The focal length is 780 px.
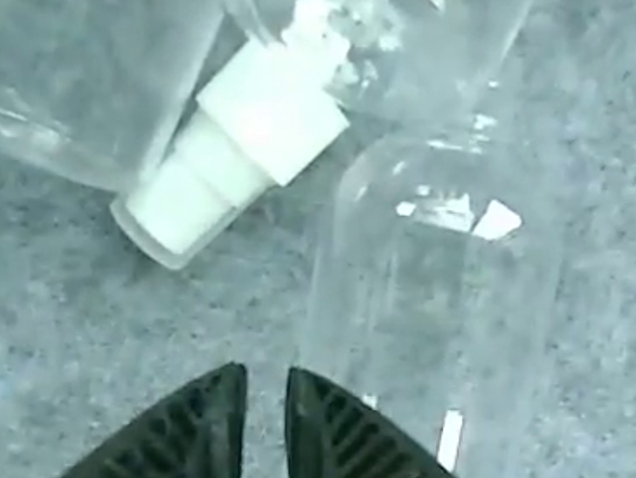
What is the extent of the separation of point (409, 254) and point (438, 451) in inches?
1.62

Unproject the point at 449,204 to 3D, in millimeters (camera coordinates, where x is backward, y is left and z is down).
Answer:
(-150, -25, -7)

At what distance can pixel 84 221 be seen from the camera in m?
0.140

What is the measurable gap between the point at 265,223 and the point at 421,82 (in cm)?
3.9

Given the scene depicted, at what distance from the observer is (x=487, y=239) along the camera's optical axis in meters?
0.153

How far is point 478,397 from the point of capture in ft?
0.518

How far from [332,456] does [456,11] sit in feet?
0.280

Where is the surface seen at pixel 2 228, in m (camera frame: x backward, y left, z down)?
(-0.137, 0.055, -0.002)

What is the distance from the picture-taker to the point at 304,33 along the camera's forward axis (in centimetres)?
13.8

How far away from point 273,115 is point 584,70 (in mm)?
64

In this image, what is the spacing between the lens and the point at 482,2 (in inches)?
5.71

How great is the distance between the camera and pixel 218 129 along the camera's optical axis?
12.7 centimetres

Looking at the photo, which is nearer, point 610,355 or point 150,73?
point 150,73

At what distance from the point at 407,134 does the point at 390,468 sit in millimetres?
68

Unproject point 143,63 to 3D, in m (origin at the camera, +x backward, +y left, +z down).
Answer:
(-0.137, 0.030, -0.031)

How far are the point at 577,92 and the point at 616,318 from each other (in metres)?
0.047

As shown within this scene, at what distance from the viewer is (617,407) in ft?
0.539

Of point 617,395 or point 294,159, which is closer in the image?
point 294,159

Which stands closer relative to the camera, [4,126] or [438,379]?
[4,126]

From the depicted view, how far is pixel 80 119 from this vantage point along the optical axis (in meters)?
0.137

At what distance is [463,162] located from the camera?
0.149 metres
